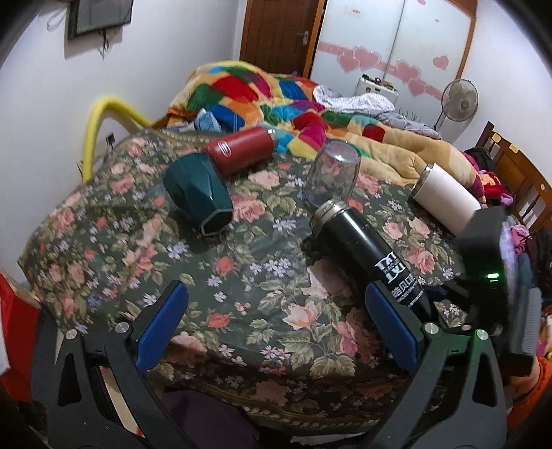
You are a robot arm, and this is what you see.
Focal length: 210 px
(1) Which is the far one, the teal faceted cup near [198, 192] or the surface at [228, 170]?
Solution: The surface at [228, 170]
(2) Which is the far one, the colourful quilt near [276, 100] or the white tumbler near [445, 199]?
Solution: The colourful quilt
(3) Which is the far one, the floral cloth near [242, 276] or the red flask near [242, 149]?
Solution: The red flask
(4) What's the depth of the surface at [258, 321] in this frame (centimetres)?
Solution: 19.4 centimetres
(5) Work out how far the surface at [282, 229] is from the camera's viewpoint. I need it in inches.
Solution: 10.6 inches
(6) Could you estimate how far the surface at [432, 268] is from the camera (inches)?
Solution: 10.0 inches
